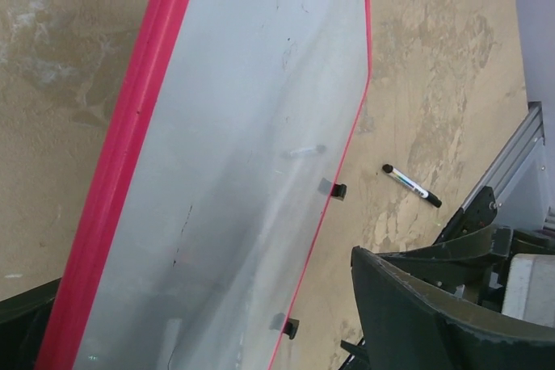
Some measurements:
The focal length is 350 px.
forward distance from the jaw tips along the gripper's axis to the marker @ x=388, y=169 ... 23 centimeters
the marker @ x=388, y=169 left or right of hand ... right
